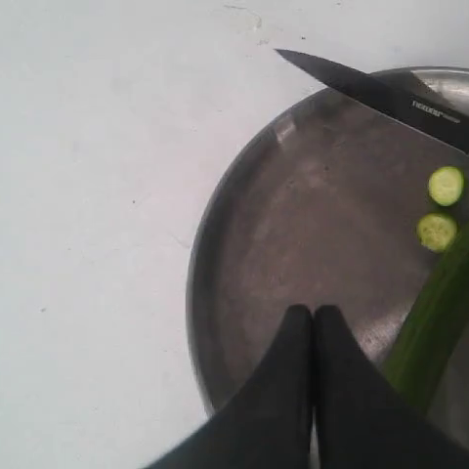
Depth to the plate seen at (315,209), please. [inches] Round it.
Close to 11 in.

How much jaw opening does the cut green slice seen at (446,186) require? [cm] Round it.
Somewhere near 2 cm.

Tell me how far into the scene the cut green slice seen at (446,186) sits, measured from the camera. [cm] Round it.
Roughly 26 cm.

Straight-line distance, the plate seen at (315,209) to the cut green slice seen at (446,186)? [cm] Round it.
Estimated: 7 cm.

